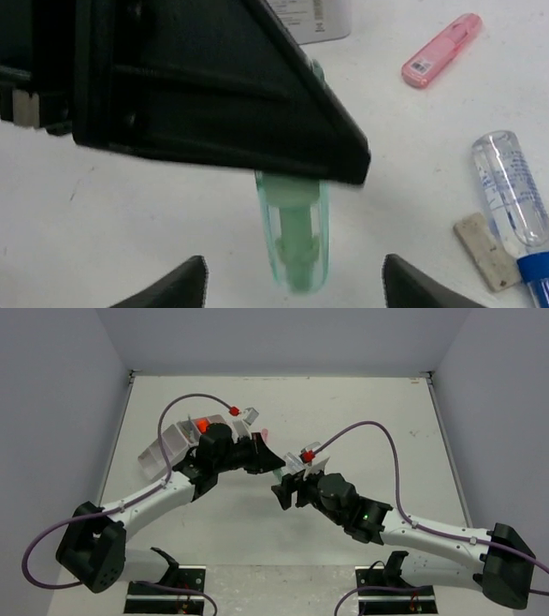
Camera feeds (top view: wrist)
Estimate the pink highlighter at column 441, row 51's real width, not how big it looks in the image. about 2.5 cm
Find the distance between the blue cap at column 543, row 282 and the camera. about 26.1 cm
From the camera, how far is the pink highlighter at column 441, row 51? about 35.6 cm
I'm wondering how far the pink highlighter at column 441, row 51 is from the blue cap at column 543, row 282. about 20.6 cm
